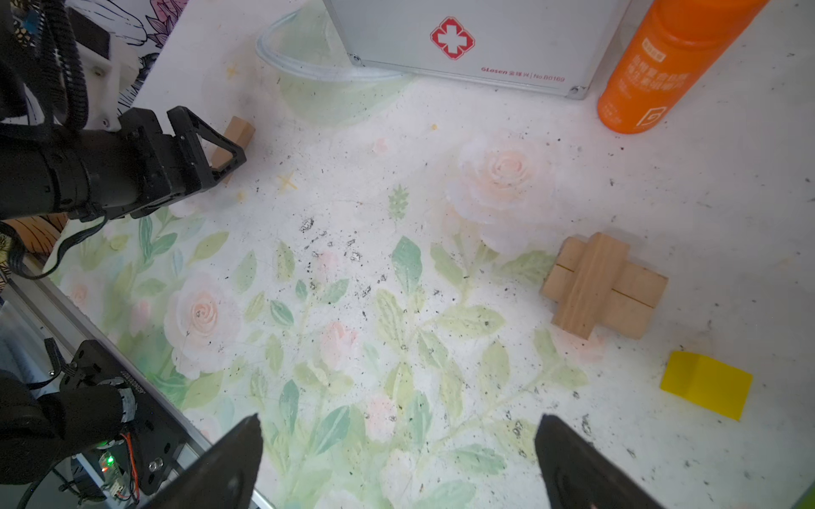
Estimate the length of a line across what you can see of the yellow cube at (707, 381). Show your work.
Physical size ≈ 3.0 cm
Edge pixels: (698, 404), (716, 360)
Size in the image = √((716 - 698)² + (404 - 360)²) = 48 px
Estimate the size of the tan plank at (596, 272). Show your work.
Physical size ≈ 7.5 cm
Edge pixels: (570, 332), (612, 237)
Size in the image = √((612 - 570)² + (332 - 237)²) = 104 px
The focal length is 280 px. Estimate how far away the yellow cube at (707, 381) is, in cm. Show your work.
Depth = focal length × physical size / size in the image = 280 × 3.0 / 48 = 17.5 cm
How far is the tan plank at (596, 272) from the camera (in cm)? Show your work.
Depth = focal length × physical size / size in the image = 280 × 7.5 / 104 = 20.2 cm
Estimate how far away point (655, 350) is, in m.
0.22
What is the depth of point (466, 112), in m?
0.29
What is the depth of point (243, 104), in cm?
37.1
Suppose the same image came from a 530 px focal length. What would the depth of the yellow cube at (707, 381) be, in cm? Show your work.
Depth = focal length × physical size / size in the image = 530 × 3.0 / 48 = 33.1 cm
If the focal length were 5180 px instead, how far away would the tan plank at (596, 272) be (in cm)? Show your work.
Depth = focal length × physical size / size in the image = 5180 × 7.5 / 104 = 373.6 cm
